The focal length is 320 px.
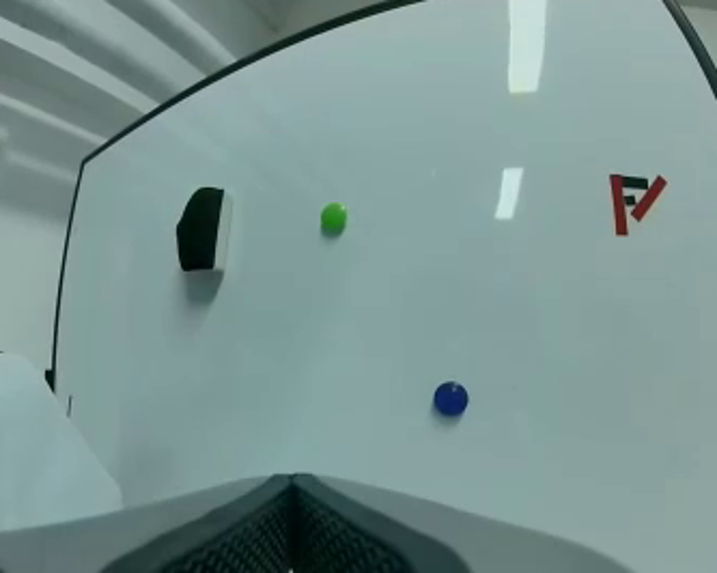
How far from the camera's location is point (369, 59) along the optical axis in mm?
379

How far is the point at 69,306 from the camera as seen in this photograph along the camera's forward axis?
22.03 inches

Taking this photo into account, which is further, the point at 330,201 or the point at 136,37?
the point at 136,37

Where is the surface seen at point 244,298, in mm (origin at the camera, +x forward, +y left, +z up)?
(381, 139, -14)

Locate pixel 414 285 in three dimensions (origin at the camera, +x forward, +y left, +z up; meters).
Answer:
(0.316, -0.054, 0.001)

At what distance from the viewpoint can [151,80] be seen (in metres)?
0.75

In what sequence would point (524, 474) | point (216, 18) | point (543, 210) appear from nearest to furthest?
point (524, 474) → point (543, 210) → point (216, 18)

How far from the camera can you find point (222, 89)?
0.47m

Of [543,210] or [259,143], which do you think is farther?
[259,143]

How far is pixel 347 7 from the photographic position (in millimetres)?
1504

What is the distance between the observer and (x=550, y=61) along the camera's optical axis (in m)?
0.30

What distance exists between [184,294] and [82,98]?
3.024ft

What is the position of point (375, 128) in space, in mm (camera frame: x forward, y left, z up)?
(359, -24, 180)

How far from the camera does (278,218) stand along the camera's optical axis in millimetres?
383

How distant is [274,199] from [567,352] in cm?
35.0

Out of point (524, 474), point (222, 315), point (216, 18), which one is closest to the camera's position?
point (524, 474)

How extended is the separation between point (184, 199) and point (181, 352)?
241 mm

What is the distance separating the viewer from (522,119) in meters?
0.31

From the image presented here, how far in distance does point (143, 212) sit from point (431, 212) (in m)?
0.49

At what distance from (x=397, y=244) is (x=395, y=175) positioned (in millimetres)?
76

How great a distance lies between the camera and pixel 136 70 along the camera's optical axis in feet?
2.29

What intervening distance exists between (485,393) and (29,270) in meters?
1.09
